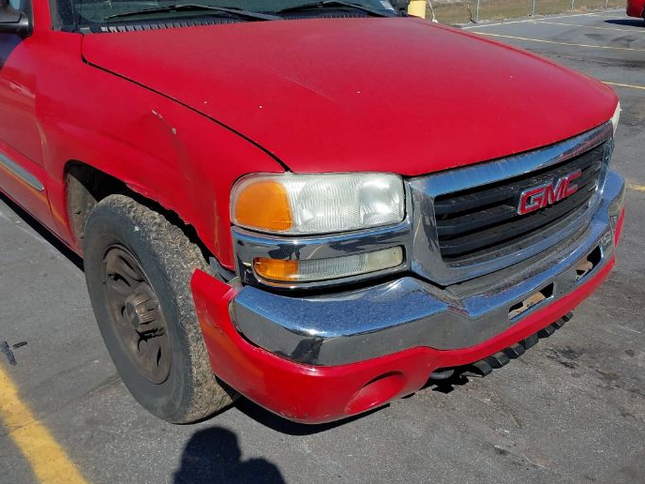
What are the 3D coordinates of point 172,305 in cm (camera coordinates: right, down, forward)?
(-49, 21, 217)

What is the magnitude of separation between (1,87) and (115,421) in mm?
1654

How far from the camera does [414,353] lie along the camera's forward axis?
1947 mm

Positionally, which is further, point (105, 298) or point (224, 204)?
point (105, 298)

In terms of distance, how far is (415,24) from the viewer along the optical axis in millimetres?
3122

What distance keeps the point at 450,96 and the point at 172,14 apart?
1.27 metres

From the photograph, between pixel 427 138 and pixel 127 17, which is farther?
pixel 127 17

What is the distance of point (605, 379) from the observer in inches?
114

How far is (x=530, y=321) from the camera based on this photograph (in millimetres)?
2258

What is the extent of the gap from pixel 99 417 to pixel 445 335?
1.51 meters

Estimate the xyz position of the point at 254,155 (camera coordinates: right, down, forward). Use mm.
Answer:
(-191, -244, 1862)

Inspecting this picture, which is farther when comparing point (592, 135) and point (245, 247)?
point (592, 135)

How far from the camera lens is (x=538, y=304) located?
2.28 m

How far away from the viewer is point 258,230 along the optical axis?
1866mm

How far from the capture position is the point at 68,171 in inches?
110

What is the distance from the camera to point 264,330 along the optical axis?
1.85 meters

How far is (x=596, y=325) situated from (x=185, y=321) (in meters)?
2.18

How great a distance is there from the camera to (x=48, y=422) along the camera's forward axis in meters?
2.69

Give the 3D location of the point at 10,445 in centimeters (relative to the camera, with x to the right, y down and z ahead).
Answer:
(-119, 78, 258)

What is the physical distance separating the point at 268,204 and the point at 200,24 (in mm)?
1248

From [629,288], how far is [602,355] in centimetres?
79
